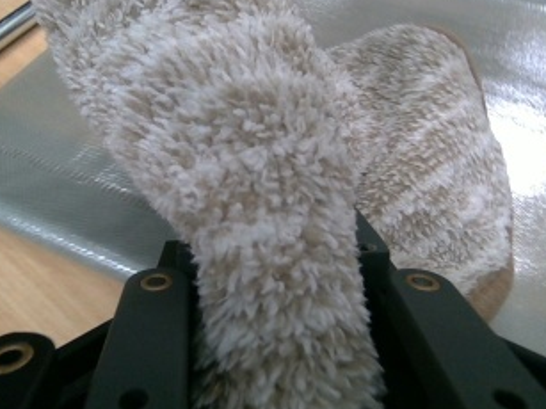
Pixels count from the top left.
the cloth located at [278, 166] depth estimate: 2.8 in
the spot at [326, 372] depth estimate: 2.5 in
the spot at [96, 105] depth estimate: 3.0 in
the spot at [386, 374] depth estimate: 2.7 in
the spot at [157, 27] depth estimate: 3.0 in
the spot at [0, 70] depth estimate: 6.7 in
